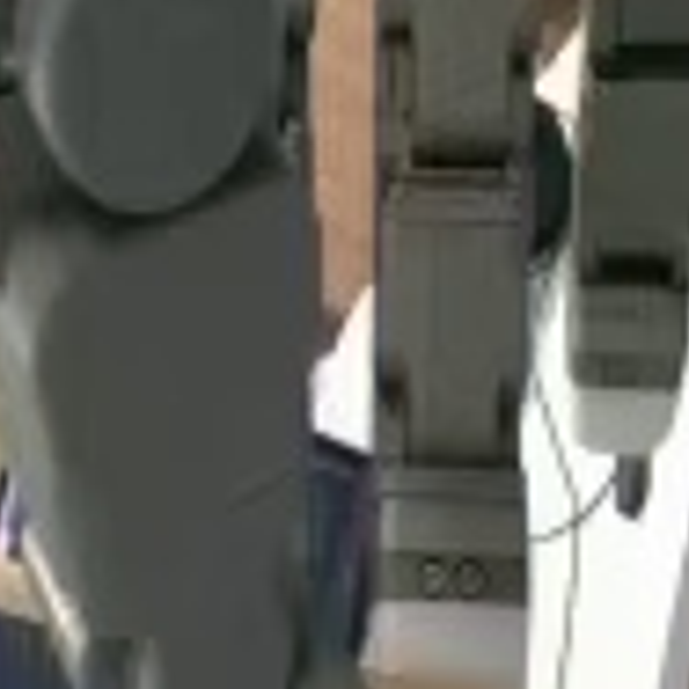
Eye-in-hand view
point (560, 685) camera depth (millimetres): 612
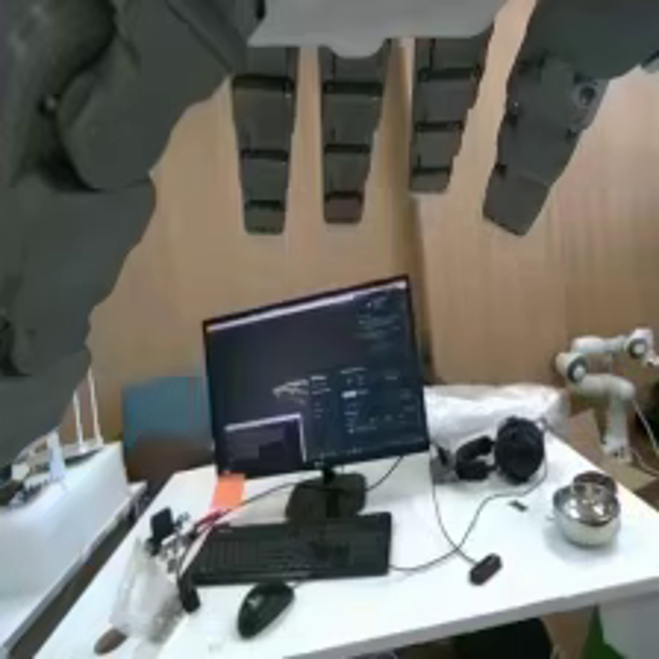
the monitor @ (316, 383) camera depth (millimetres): 1007
